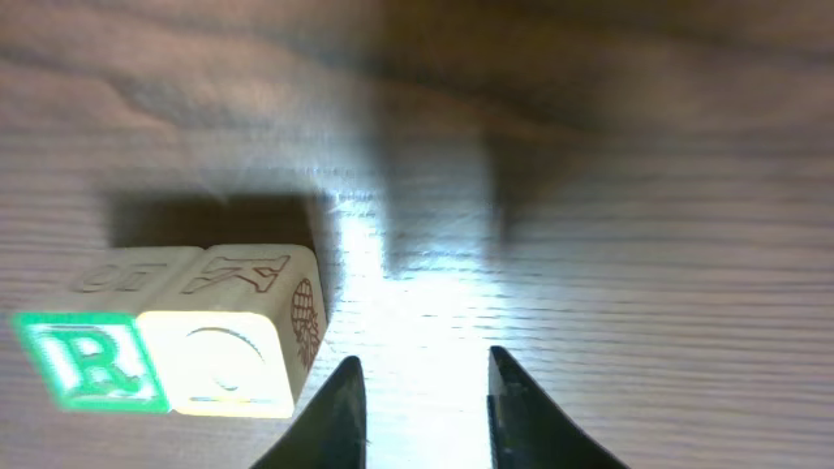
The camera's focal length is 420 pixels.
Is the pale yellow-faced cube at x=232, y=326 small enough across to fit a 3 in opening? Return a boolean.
True

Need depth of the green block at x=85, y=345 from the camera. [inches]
3.7

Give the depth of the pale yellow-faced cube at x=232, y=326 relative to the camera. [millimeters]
88

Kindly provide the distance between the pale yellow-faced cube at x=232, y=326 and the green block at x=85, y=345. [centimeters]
3.6

